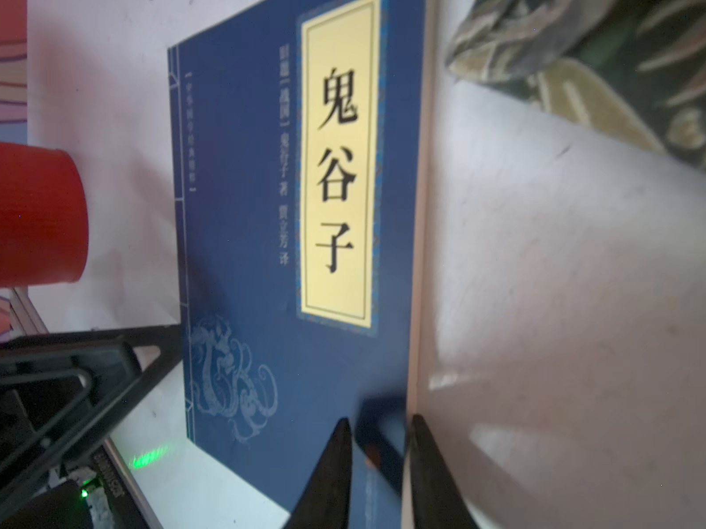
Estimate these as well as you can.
[request] Quick check: fingertips to the red cup, along the approach axis, how far? I need it in mm. Answer in JSON.
[reply] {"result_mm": 134}
[request] From the wrist cam's point of view, where is the red cup relative to the gripper's aim, horizontally and vertically? I need it in mm. Answer in JSON. Count right and up as positive.
[reply] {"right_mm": -238, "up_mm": 23}
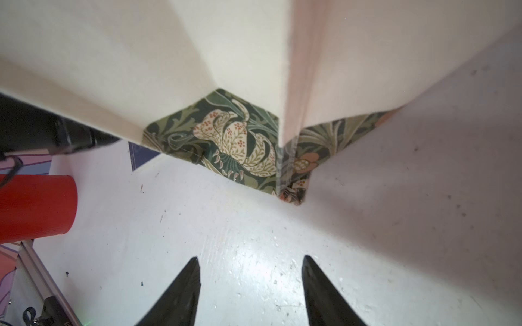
[request] Quick check: fingertips to the red cup, along the approach axis, how far? I need it in mm. Answer in JSON.
[reply] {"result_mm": 170}
